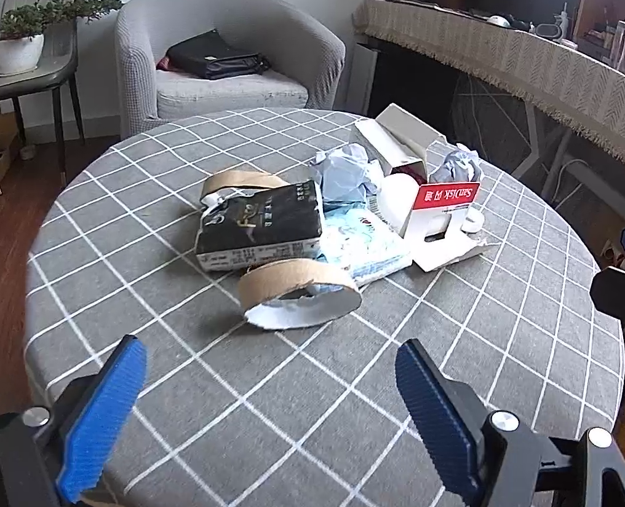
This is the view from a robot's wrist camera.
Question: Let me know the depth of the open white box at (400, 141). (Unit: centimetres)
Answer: Depth: 32.1 cm.

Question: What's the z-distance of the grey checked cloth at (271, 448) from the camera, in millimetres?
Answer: I'd say 142 mm.

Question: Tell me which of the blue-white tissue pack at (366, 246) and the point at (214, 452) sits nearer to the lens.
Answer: The point at (214, 452).

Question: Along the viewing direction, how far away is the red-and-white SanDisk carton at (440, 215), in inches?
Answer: Its depth is about 10.3 in.

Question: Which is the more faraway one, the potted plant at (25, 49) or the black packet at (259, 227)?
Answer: It's the potted plant.

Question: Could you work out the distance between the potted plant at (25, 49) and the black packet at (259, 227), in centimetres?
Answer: About 133.6 cm, straight-line.

